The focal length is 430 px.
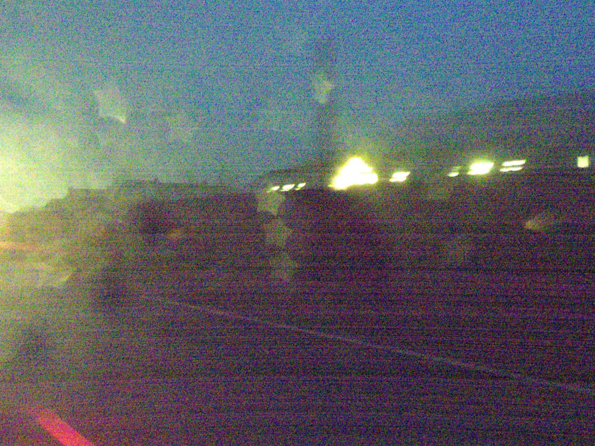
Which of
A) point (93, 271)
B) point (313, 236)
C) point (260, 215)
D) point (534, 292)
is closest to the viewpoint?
point (534, 292)

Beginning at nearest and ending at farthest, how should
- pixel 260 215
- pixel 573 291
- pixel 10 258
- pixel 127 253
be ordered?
pixel 573 291, pixel 260 215, pixel 127 253, pixel 10 258

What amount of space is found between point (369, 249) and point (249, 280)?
11.4ft

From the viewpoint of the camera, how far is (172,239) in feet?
40.8

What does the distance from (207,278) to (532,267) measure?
21.9 feet

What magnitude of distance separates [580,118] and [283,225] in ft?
18.7

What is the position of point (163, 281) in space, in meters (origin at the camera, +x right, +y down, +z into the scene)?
(-3.35, 1.43, 10.91)

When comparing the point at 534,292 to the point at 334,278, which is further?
the point at 334,278

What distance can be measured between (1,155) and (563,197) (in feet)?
21.0

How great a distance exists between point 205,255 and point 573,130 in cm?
867

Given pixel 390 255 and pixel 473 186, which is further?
pixel 390 255

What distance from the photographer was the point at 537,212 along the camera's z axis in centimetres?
593

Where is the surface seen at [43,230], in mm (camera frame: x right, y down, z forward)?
(-11655, 334, 20086)

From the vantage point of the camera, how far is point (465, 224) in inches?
261

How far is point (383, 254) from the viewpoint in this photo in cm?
767

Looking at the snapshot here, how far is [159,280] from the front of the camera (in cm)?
1097

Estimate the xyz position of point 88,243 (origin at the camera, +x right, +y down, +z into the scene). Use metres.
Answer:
(-7.94, 0.74, 16.54)

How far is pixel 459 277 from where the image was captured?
18.4 ft

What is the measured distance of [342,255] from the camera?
8.32 m

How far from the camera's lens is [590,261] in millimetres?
5529

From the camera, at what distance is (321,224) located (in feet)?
28.2

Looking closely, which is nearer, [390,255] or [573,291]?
[573,291]

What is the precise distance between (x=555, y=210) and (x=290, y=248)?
510 cm
